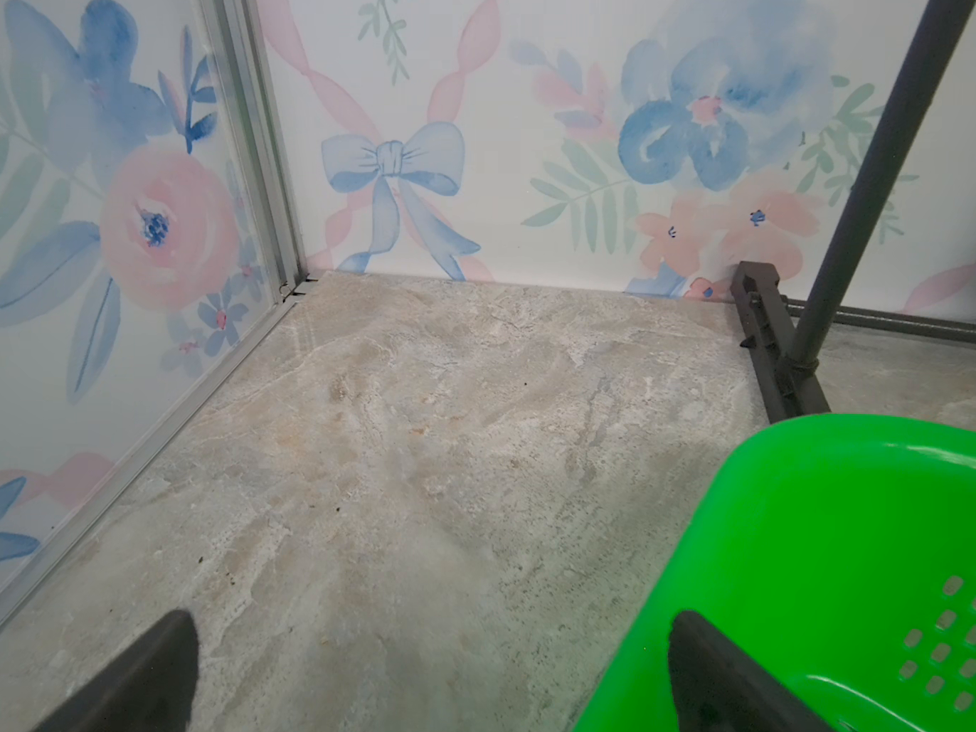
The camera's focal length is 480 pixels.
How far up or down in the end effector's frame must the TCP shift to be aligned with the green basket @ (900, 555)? For the arm to point straight at the green basket @ (900, 555), its up/down shift in the end effector's frame is 1.6 inches down.
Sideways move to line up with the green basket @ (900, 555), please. I need to move sideways to line up with the green basket, and the move is 6.1 inches to the right.
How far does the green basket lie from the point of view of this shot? The distance between the lens and the green basket is 6.3 inches.
